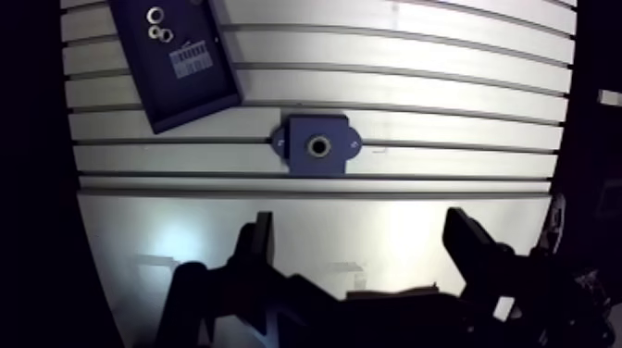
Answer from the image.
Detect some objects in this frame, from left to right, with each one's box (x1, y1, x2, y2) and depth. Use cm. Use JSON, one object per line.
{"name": "dark blue tray", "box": [109, 0, 242, 133], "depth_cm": 43.1}
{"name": "metal ring", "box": [148, 25, 162, 39], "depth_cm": 40.7}
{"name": "metal ring", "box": [159, 29, 174, 44], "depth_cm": 40.6}
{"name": "blue mounting block", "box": [271, 115, 362, 177], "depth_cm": 45.6}
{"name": "metal ring", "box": [307, 135, 331, 158], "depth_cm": 45.7}

